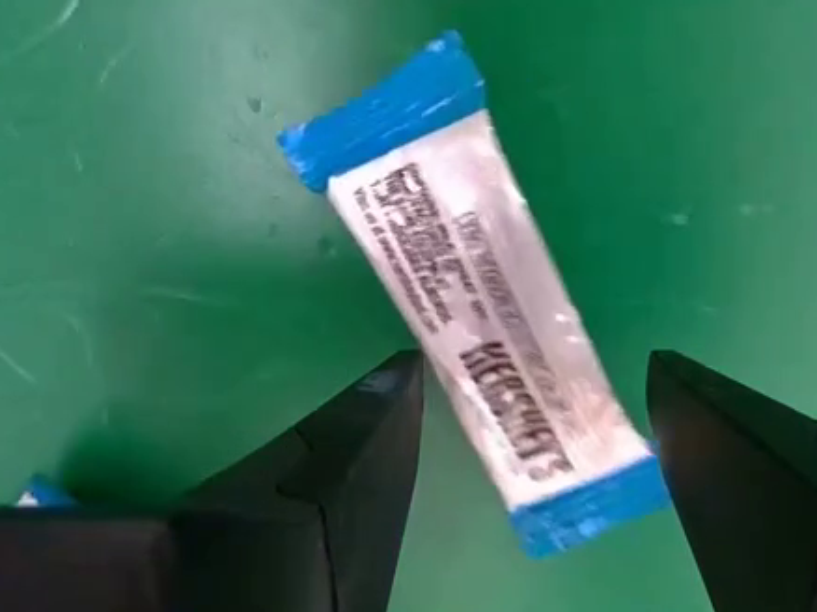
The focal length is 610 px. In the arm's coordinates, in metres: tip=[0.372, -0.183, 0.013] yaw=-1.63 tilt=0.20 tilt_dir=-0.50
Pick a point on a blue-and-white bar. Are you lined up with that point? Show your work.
Blue-and-white bar: at (480, 303)
Going straight down, the gripper lands at: (550, 381)
Gap right in the image ≈ -0.012 m
Gap up in the image ≈ 0.015 m
Image right, in the arm's axes = (cos(yaw), sin(yaw)) = (cos(-1.63), sin(-1.63)) = (-0.059, -0.998)
Image up, in the arm's axes = (-sin(yaw), cos(yaw)) = (0.998, -0.059)
Move = gap right × image right + gap up × image up = -0.012 × (-0.059, -0.998) + 0.015 × (0.998, -0.059) = (0.016, 0.011) m
Target = tip + move = (0.372, -0.183) + (0.016, 0.011) = (0.388, -0.172) m
Length of the move = √(0.016² + 0.011²) = 0.019 m
Lined up (within 0.02 m)? 0.019 < 0.02, so yes
